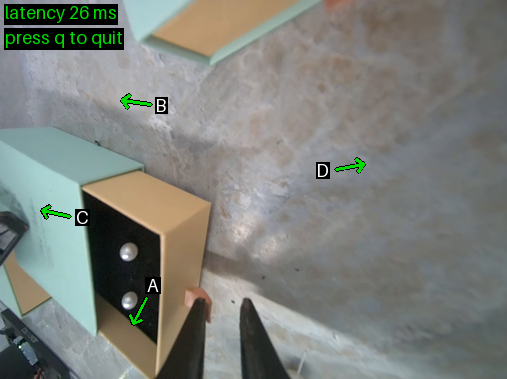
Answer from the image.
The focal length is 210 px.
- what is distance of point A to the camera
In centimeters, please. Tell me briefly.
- Looks like 12.0cm.
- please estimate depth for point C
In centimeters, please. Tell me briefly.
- The camera is 9.7cm from point C.
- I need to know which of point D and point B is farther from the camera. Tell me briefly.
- It would be point B.
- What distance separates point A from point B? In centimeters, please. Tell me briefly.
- I get 12.1cm.
